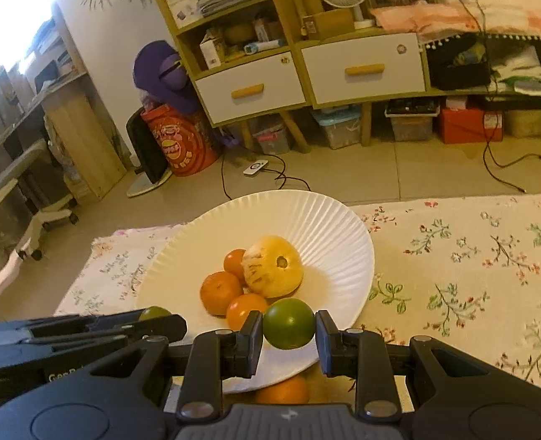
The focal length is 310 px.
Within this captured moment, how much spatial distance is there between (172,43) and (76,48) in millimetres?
704

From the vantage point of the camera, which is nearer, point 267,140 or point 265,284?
point 265,284

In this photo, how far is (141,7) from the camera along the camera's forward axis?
1.09 m

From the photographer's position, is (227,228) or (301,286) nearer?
(301,286)

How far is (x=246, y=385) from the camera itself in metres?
0.17

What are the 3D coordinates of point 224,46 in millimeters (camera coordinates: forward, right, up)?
(1004, -173, 634)

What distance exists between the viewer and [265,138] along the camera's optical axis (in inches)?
46.22

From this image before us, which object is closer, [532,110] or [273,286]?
[273,286]

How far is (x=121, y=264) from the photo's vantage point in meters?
0.39

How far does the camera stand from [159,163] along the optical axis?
1.38 metres

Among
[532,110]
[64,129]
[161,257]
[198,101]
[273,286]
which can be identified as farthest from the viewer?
[64,129]

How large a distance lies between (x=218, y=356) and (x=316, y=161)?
1.05m

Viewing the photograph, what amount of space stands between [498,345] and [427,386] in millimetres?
161

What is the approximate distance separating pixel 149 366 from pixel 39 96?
5.692 ft

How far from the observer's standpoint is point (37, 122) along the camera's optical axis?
131.6 centimetres

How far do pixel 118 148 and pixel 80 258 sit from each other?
2.760 feet

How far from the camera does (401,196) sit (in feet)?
2.65

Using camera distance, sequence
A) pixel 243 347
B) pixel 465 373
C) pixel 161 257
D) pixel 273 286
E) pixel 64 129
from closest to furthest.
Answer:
pixel 465 373
pixel 243 347
pixel 273 286
pixel 161 257
pixel 64 129

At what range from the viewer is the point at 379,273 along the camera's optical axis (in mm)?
247

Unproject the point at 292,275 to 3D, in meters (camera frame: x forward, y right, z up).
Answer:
(0.245, 0.017, -0.044)

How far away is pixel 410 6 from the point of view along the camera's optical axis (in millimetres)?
779

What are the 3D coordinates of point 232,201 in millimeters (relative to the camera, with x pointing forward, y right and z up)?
(333, -41, 20)

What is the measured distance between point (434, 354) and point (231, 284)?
0.20 m
